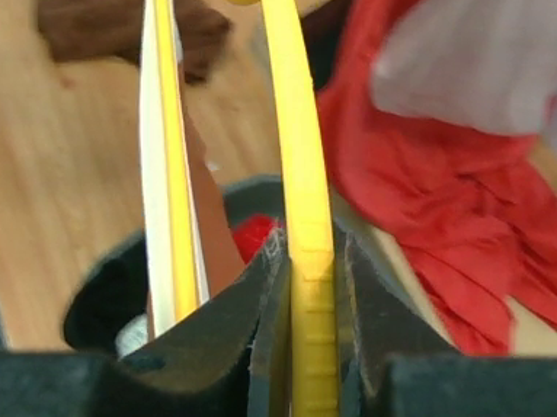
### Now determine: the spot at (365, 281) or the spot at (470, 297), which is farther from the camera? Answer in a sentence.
The spot at (470, 297) is more distant.

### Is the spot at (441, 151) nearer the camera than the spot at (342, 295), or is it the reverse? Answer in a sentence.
I'd say the spot at (342, 295).

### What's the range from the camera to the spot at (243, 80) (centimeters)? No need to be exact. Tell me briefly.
Maybe 74 centimetres.

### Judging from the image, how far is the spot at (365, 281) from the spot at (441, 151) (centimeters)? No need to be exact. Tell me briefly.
Roughly 59 centimetres in a straight line.

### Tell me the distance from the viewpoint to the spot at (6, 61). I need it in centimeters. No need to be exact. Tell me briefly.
Looks like 66 centimetres.

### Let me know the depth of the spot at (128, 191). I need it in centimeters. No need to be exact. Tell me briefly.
Depth: 63 centimetres.

